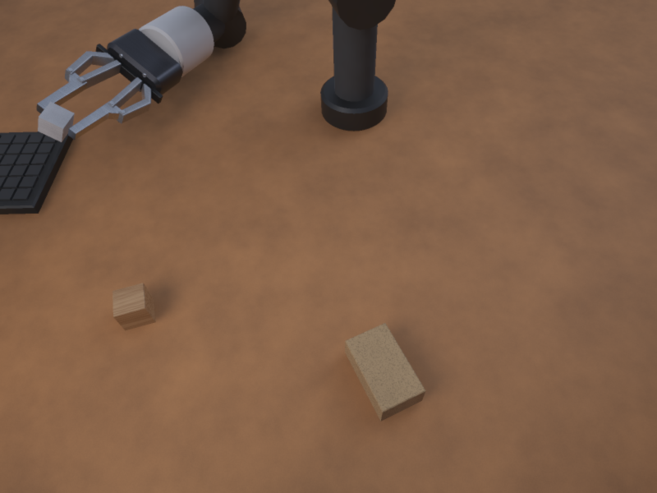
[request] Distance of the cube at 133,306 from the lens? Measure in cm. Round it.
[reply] 43 cm
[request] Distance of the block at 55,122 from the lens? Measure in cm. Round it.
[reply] 49 cm
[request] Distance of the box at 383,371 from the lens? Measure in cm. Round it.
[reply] 39 cm
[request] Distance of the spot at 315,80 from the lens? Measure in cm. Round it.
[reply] 67 cm
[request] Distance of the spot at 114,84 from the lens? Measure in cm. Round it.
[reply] 68 cm
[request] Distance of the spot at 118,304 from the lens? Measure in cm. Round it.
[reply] 43 cm
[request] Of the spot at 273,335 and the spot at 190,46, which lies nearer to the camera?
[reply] The spot at 273,335
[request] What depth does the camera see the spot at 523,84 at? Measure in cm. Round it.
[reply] 65 cm
